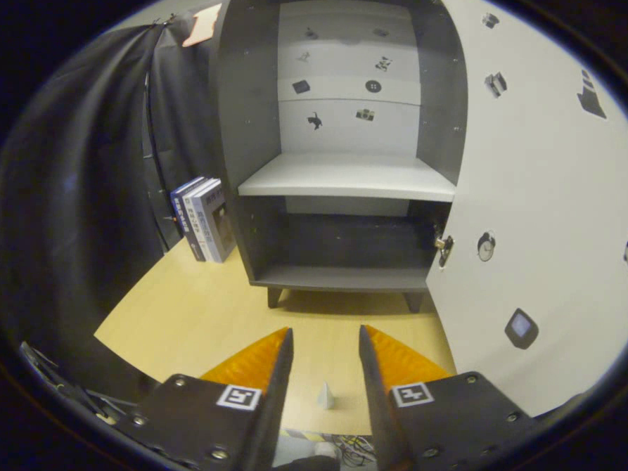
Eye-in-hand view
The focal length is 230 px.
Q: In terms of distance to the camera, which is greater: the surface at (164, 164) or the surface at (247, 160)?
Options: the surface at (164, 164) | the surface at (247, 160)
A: the surface at (164, 164)
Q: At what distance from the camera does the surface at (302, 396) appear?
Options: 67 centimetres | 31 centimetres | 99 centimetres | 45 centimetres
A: 31 centimetres
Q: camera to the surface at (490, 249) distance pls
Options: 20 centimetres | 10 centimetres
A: 20 centimetres
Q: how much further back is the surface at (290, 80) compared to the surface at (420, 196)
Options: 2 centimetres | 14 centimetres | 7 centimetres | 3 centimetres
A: 14 centimetres
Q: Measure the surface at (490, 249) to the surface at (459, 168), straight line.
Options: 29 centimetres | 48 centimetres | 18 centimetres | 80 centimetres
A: 18 centimetres
